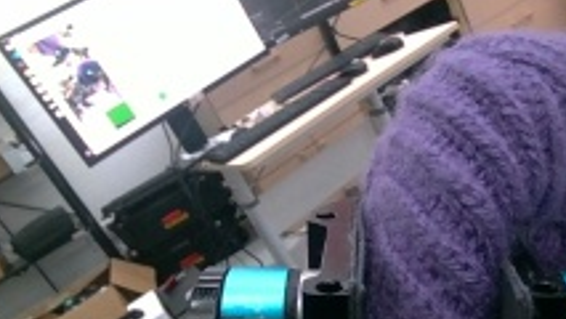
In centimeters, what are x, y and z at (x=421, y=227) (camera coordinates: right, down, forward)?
(2.1, 1.0, 8.6)

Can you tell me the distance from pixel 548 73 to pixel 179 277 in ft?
6.010

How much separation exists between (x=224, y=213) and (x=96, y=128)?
1.247 metres

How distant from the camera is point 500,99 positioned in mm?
95

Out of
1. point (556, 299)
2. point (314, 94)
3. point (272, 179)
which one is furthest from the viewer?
point (272, 179)

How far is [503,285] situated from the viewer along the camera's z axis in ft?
0.267

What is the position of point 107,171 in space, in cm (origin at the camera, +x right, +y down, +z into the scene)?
(-84.8, 6.9, 296.9)

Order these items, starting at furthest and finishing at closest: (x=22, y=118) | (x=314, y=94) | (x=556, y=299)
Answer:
(x=22, y=118), (x=314, y=94), (x=556, y=299)

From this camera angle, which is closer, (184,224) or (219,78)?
(219,78)

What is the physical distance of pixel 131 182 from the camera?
9.820ft

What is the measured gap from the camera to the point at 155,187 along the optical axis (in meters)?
2.747

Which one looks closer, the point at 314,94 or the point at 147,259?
the point at 314,94

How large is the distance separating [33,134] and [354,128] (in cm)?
164.3

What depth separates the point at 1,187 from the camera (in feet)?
9.736

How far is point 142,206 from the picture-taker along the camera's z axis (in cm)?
274.2

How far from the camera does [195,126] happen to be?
180.9 cm

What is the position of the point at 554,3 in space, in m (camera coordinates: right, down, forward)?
(1.401, -0.806, 2.923)

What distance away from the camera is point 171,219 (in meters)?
2.772

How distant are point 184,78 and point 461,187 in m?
1.644

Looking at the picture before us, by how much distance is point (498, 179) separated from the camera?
8.7cm

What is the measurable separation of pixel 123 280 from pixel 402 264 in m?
2.516

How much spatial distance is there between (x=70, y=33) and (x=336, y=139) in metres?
0.873
